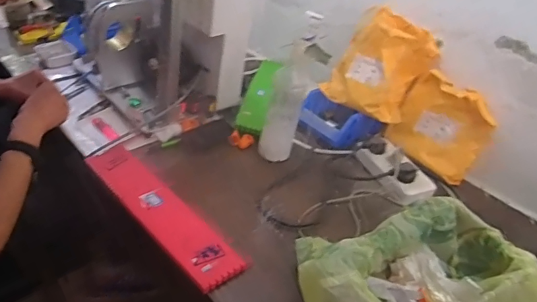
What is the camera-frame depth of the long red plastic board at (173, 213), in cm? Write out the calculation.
Edges: (107, 150), (230, 280)
Real size parallel to the image plane ≈ 29.7 cm
Apparent size = √((230 − 107)² + (280 − 150)²) = 179 px
Focal length ≈ 450 px
Depth = focal length × real size / apparent size = 450 × 29.7 / 179 = 74.7 cm
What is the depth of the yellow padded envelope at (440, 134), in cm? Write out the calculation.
Edges: (404, 97), (484, 150)
Real size parallel to the image plane ≈ 17.9 cm
Apparent size = √((484 − 404)² + (150 − 97)²) = 96 px
Depth = focal length × real size / apparent size = 450 × 17.9 / 96 = 83.9 cm
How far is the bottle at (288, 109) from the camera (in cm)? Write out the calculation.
Edges: (307, 43), (268, 161)
Real size parallel to the image plane ≈ 22.9 cm
Apparent size = √((307 − 268)² + (161 − 43)²) = 124 px
Depth = focal length × real size / apparent size = 450 × 22.9 / 124 = 83.1 cm
